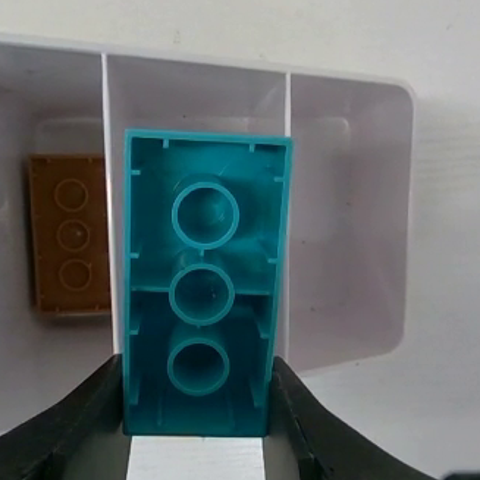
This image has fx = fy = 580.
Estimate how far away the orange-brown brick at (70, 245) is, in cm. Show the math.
Actual size ~ 6.4 cm
Edge pixels: (65, 155), (74, 312)
Size in pixels = sqrt((74 - 65)**2 + (312 - 155)**2) = 157 px
Depth = focal length * actual size / size in pixels = 580 * 6.4 / 157 = 23.6 cm
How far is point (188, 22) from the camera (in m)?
0.25
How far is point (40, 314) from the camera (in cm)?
24.0
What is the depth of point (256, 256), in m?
0.13
